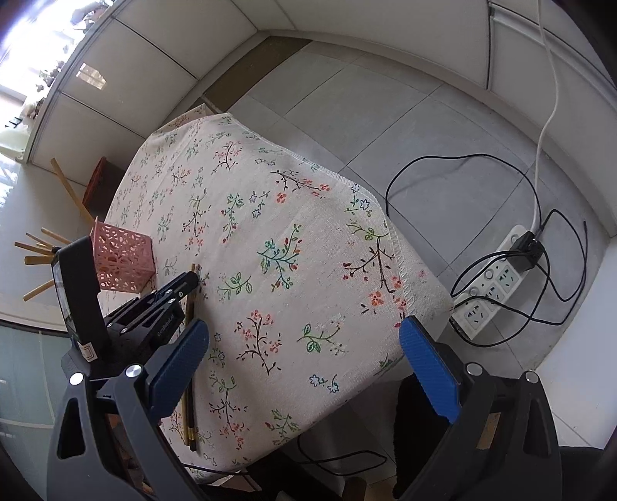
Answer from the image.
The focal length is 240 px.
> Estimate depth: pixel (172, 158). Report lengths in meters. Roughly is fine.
0.34 meters
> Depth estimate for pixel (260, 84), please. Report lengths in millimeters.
723 millimeters
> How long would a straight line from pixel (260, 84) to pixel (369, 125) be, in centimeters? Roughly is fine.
53 centimeters
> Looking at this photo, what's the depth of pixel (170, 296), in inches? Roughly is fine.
8 inches
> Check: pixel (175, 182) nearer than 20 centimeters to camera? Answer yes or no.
No
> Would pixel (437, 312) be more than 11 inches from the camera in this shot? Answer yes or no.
No
